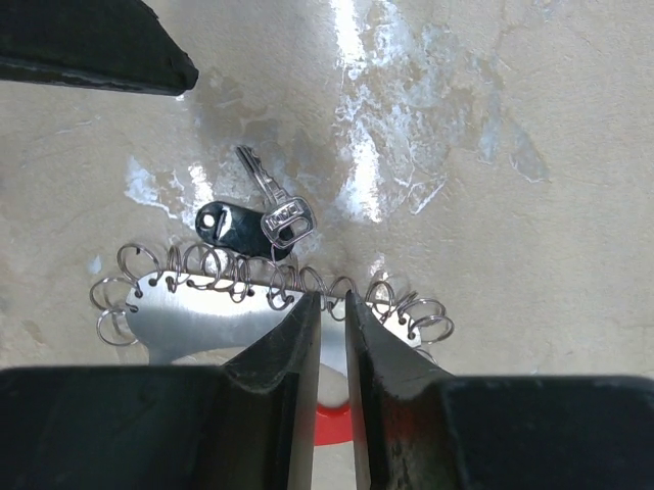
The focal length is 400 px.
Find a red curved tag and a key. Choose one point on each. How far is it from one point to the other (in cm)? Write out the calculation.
Red curved tag: pixel (332, 421), depth ≈ 21.8 cm
Key: pixel (287, 211), depth ≈ 19.7 cm
Offset in the image plane ≈ 11.4 cm
Depth offset = 21.8 - 19.7 = 2.1 cm
Total distance = √(offset in the image plane² + depth offset²) = √(11.4² + 2.1²) = 11.6 cm
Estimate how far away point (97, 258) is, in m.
0.199
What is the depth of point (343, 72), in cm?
18.6
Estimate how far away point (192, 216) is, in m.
0.196
